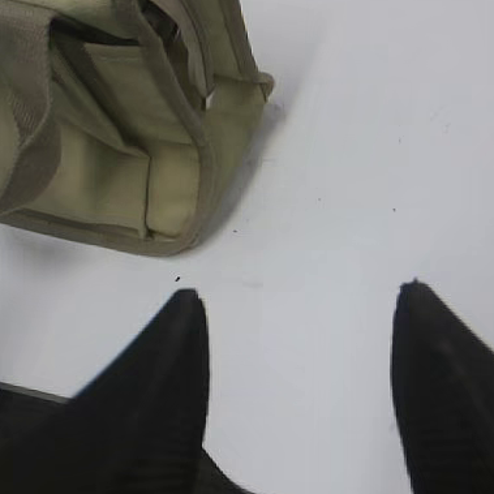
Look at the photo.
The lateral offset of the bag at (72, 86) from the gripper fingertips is 10.5 centimeters to the left.
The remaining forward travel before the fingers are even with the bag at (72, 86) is 20.4 centimeters.
